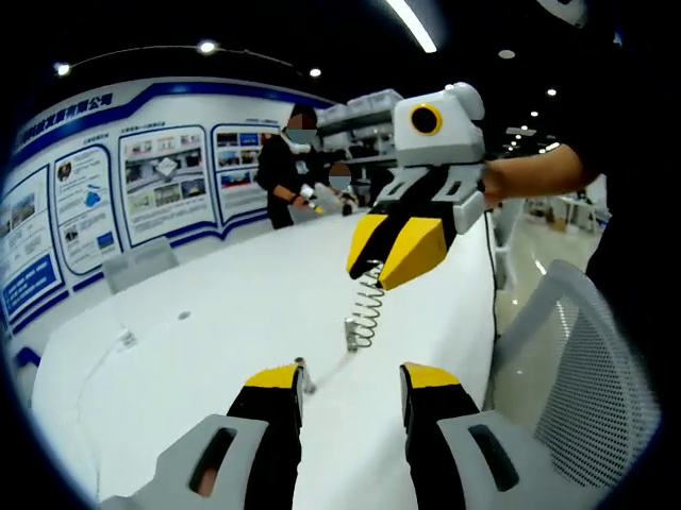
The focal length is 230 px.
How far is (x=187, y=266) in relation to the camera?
829mm

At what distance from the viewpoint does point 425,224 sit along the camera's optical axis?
0.393 feet

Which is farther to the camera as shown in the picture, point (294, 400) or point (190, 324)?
point (190, 324)

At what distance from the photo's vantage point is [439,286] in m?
0.477

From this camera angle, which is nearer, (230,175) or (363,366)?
(363,366)

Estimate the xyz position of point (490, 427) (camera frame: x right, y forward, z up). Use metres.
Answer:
(0.043, 0.044, -0.051)

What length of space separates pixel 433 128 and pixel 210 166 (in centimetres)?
237.6

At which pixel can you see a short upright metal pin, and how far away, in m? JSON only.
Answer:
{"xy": [350, 340], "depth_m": 0.313}

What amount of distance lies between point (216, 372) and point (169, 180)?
210.2 cm

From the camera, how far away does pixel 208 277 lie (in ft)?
2.203

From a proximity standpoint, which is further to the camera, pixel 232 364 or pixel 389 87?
pixel 389 87

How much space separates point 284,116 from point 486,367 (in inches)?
124.28

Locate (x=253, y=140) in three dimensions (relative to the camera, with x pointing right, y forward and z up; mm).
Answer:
(-1071, 2168, 1379)

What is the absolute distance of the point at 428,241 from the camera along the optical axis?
0.381 ft

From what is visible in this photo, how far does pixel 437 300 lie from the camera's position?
1.389 ft

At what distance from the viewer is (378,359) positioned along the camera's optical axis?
29.6cm

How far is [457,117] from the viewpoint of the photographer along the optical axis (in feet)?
0.438

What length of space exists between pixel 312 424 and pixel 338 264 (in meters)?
0.505
